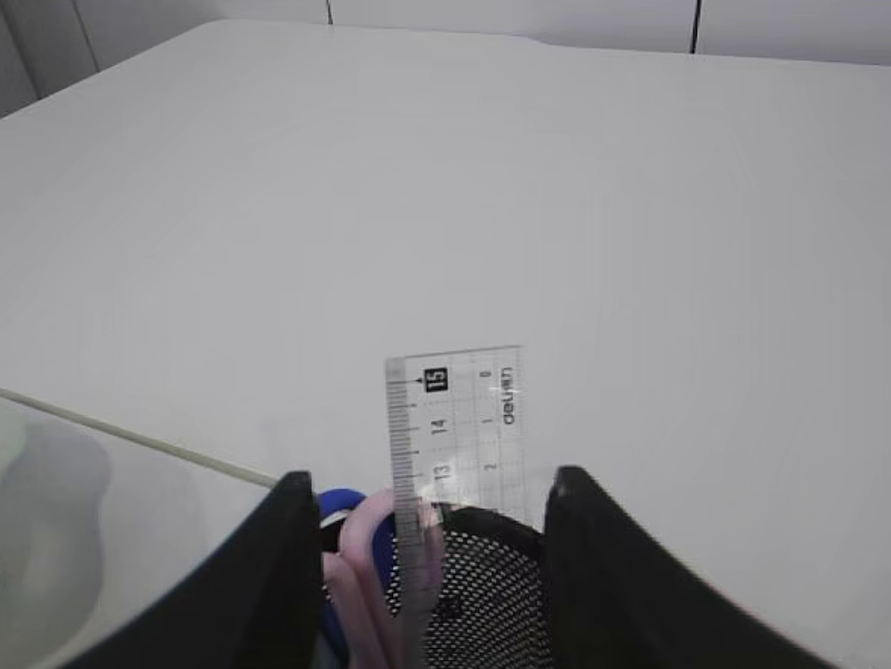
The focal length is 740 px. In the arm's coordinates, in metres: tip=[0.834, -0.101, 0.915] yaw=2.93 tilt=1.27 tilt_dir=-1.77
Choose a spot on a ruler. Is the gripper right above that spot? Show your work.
Ruler: pixel (453, 401)
Where the gripper would land: (437, 609)
Error right in the picture ~ 0.005 m
Error up in the picture ~ 0.029 m
Picture right, in the arm's axes = (cos(yaw), sin(yaw)) = (cos(2.93), sin(2.93)) = (-0.978, 0.210)
Picture up, in the arm's axes = (-sin(yaw), cos(yaw)) = (-0.210, -0.978)
Move = error right * picture right + error up * picture up = 0.005 * (-0.978, 0.210) + 0.029 * (-0.210, -0.978) = (-0.011, -0.027) m
Target = tip + move = (0.834, -0.101) + (-0.011, -0.027) = (0.823, -0.128) m
Distance to move = sqrt((-0.011)**2 + (-0.027)**2) = 0.029 m
Lined up (within 0.02 m)? 0.029 >= 0.02, so no
